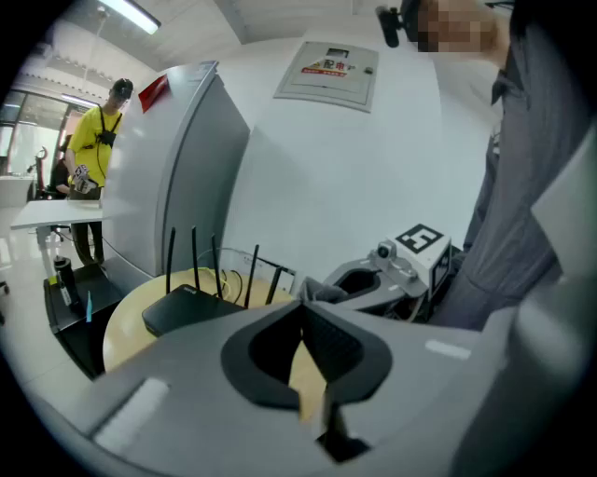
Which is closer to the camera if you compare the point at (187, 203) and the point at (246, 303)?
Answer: the point at (246, 303)
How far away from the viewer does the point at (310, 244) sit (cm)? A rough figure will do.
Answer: around 58 cm
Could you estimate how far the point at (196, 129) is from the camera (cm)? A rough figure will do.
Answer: around 38 cm
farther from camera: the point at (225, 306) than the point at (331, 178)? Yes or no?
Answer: no
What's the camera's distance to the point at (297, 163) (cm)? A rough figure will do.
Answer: around 55 cm
